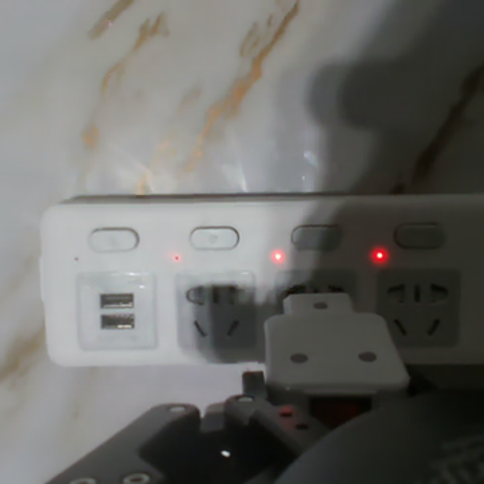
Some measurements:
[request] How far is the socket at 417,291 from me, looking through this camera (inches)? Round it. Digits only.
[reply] 10
